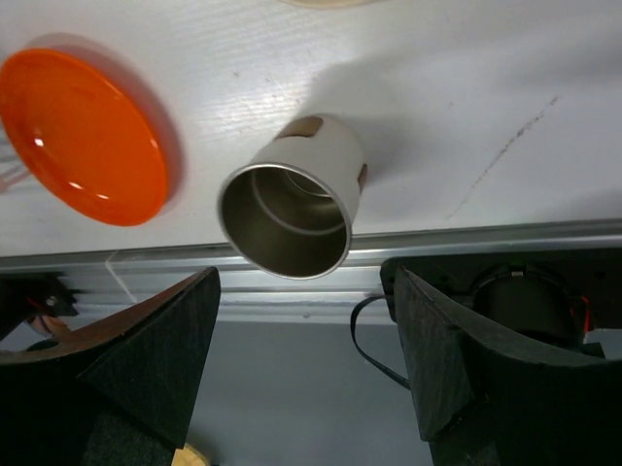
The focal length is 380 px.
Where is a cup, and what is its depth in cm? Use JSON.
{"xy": [288, 206], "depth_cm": 26.9}
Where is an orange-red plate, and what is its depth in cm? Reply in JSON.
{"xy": [79, 133], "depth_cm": 30.9}
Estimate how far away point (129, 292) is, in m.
0.443
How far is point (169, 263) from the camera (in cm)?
39.1
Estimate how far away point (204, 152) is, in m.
0.297
